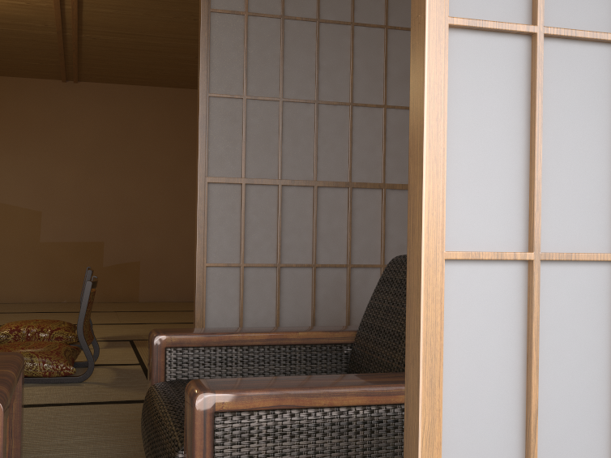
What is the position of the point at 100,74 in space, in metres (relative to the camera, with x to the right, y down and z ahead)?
(-2.21, -1.66, 7.61)

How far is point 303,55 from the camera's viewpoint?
349 centimetres

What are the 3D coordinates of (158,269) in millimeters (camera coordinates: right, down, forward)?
(-1708, 471, 8257)

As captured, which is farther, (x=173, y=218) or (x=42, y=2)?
(x=173, y=218)

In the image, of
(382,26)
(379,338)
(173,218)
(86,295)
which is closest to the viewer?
(379,338)

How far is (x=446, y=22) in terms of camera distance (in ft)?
2.91

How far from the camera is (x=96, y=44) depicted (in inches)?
251

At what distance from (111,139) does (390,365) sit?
684 cm

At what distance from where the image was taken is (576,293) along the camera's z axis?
364cm

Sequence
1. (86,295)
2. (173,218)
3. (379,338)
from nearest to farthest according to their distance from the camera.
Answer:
(379,338) → (86,295) → (173,218)

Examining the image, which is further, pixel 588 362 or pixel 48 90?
pixel 48 90

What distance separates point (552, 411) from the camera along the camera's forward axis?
3478 millimetres

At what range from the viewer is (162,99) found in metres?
8.28

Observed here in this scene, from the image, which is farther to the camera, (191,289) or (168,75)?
(191,289)

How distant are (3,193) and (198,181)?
606 centimetres

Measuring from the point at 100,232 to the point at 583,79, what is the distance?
5.83 metres

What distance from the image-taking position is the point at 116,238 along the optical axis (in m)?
8.11

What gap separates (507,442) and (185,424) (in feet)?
7.82

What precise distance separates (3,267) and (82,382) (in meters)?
4.50

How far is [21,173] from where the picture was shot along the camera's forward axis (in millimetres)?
7796

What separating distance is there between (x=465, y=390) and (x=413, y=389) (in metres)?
2.71

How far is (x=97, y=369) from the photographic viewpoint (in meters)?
4.16

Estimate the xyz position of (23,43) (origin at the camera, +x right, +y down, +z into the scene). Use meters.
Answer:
(-2.55, -1.68, 6.36)
